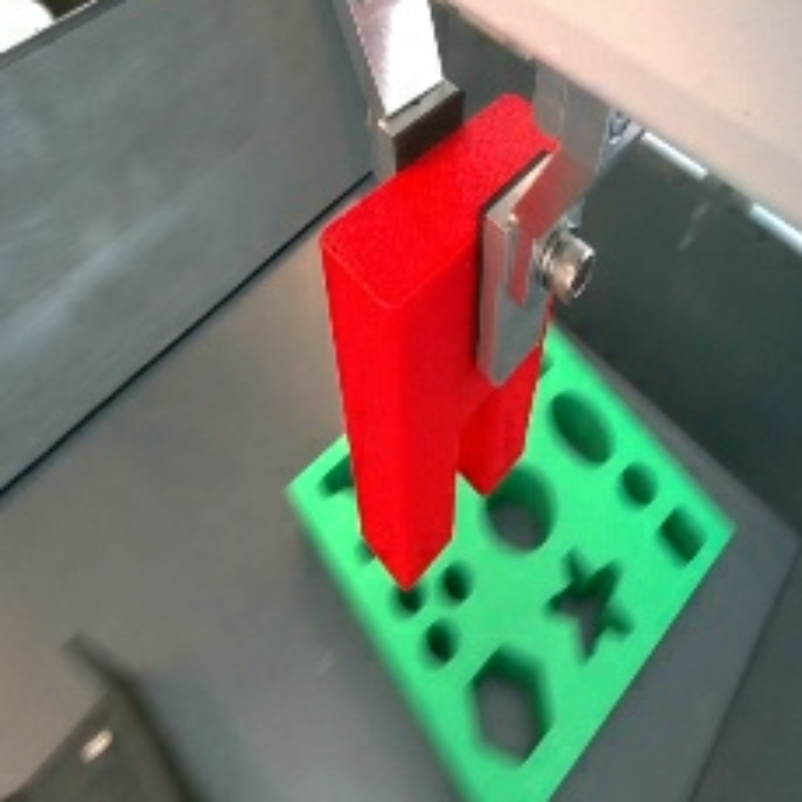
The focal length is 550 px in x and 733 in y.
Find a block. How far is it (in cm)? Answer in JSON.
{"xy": [548, 593], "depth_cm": 36.9}
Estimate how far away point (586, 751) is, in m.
0.376
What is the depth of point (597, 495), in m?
0.399
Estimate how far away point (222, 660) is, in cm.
39.5
